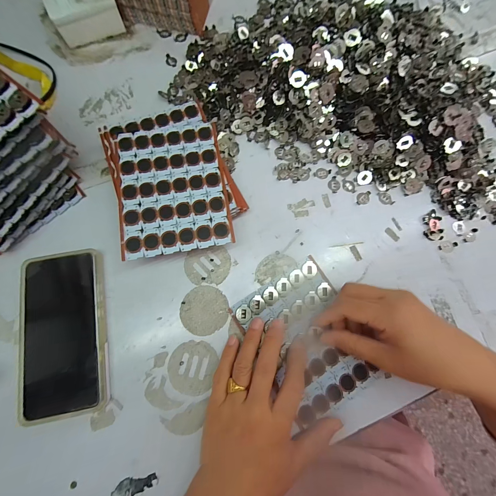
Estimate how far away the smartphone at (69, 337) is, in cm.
25.7
